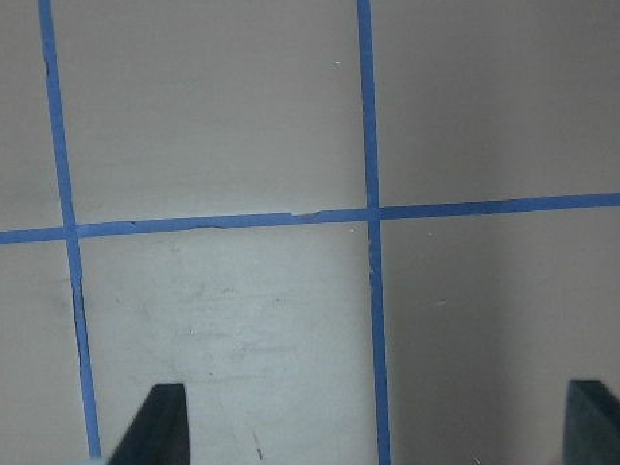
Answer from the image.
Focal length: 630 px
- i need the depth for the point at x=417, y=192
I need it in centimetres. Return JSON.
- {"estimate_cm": 48.2}
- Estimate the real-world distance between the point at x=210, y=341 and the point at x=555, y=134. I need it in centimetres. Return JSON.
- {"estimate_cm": 31.2}
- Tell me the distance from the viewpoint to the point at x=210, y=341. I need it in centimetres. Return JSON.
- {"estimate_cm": 50.8}
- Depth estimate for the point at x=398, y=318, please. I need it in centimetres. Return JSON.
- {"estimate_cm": 49.6}
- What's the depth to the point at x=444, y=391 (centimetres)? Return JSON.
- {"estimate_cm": 50.2}
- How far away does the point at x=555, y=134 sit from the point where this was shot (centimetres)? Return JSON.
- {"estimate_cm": 47.1}
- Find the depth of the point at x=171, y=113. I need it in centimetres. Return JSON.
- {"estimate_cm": 48.5}
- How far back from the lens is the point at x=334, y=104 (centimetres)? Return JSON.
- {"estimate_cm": 47.7}
